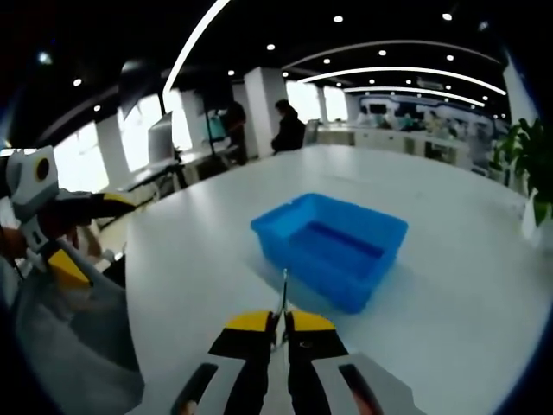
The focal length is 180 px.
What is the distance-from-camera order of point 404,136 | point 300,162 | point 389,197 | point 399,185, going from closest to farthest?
1. point 389,197
2. point 399,185
3. point 300,162
4. point 404,136

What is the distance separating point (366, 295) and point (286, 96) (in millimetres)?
4373

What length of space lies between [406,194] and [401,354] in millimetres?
377

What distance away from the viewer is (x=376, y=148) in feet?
7.21

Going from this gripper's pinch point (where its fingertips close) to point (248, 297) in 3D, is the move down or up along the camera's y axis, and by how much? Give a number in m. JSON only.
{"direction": "down", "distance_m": 0.027}

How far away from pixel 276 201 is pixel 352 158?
48.4 centimetres

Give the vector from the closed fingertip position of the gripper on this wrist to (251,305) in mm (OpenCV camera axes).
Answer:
(-35, 32, 62)

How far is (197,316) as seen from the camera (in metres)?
0.18

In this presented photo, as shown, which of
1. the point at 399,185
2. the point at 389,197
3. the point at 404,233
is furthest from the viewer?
the point at 399,185

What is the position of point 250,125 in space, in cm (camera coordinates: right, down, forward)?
(-71.0, -237.7, 406.6)

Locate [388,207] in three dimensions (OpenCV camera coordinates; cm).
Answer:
(22.1, -2.7, 32.0)

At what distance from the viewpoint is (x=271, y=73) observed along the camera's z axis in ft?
9.70

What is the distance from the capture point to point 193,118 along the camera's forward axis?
335.3 cm

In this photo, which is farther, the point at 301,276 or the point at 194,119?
the point at 194,119

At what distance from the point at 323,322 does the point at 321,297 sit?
10.7 centimetres

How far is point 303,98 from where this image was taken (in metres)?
4.46

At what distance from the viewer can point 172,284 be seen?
8.93 inches

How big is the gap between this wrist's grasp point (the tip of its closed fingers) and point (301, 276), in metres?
0.08

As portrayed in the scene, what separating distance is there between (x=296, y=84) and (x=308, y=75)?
1.514 feet

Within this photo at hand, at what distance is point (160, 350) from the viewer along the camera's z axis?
0.13 m

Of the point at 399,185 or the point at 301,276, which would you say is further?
the point at 399,185

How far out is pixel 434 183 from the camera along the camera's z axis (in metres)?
0.39

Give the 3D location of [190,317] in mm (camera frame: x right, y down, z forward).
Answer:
(-104, 114, 176)

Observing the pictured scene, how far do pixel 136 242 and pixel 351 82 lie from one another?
21.725 ft

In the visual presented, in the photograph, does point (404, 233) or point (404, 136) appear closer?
point (404, 233)

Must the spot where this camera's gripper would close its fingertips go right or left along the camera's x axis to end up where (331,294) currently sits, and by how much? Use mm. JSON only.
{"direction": "right", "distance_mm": 50}

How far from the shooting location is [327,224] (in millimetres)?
286
